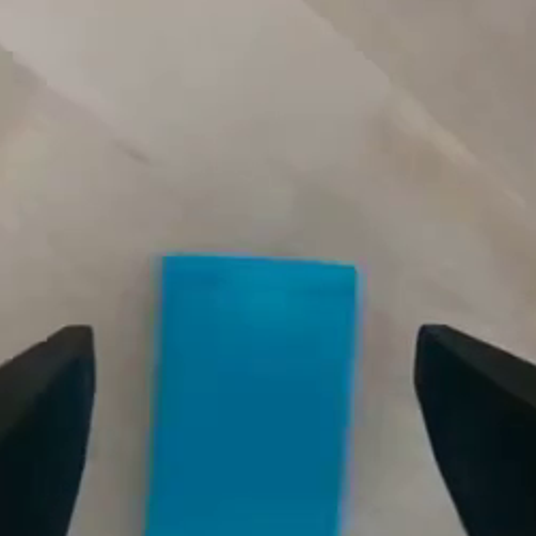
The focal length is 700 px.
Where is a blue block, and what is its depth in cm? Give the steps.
Pixel: (257, 314)
Opposite edges: (154, 428), (345, 442)
Apparent span = √((345 − 154)² + (442 − 428)²) = 192 px
True span ≈ 3.8 cm
Distance = focal length × true span / apparent span = 700 × 3.8 / 192 = 13.9 cm
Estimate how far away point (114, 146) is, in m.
0.137
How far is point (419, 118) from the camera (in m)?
0.144
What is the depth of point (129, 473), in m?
0.138
